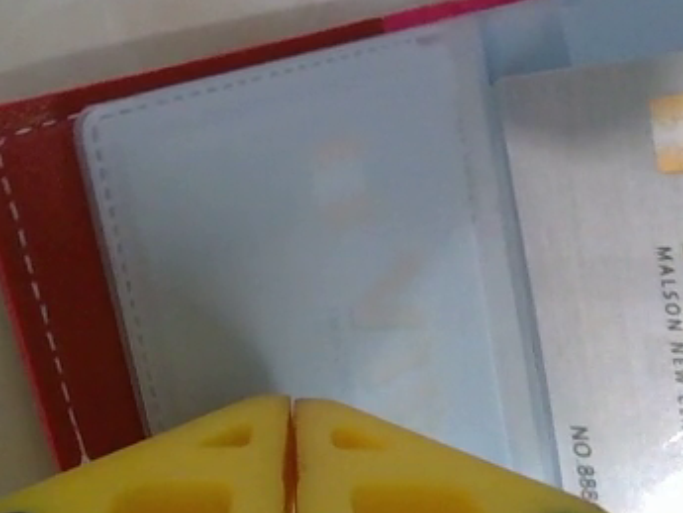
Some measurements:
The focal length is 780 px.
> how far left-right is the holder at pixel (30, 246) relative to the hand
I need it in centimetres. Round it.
left 3
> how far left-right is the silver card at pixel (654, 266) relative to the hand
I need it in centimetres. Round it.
right 5
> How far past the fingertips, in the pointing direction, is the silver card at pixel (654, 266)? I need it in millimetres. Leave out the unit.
17
